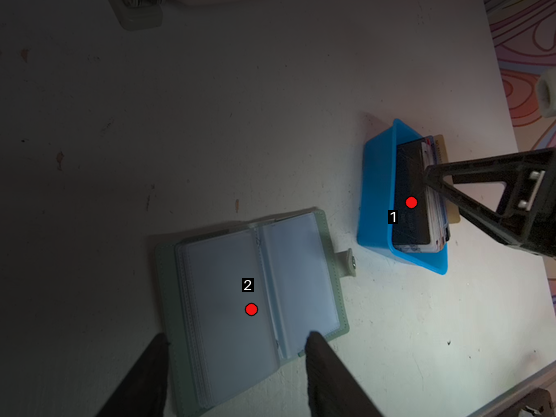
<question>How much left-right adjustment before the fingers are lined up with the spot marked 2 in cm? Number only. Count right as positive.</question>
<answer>1.1</answer>
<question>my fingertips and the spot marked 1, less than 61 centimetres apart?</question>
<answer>yes</answer>
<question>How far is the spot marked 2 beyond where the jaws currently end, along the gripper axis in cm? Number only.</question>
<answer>7.8</answer>
